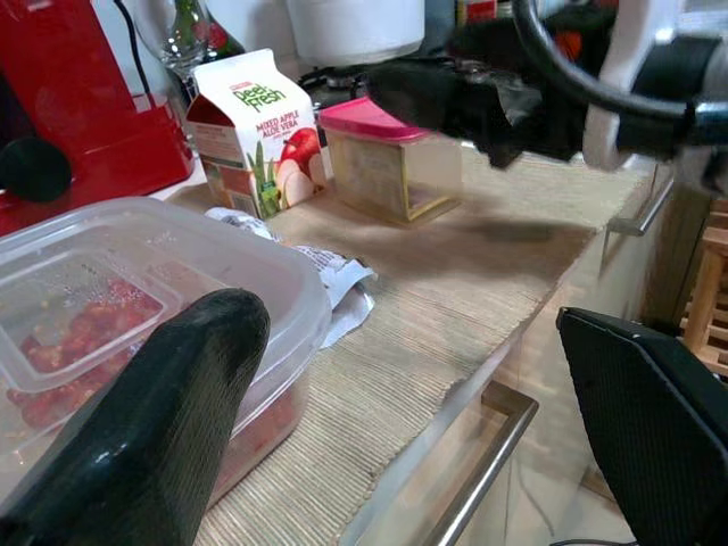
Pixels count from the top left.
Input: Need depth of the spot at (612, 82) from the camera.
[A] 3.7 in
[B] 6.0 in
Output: [B] 6.0 in
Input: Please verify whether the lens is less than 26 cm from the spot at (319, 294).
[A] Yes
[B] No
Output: [A] Yes
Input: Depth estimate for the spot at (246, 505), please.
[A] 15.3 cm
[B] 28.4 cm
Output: [A] 15.3 cm
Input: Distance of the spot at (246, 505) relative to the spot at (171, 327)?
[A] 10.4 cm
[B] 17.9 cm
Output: [A] 10.4 cm
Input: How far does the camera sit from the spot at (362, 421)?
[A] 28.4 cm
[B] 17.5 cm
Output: [B] 17.5 cm
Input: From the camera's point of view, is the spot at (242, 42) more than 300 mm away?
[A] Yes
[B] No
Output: [A] Yes
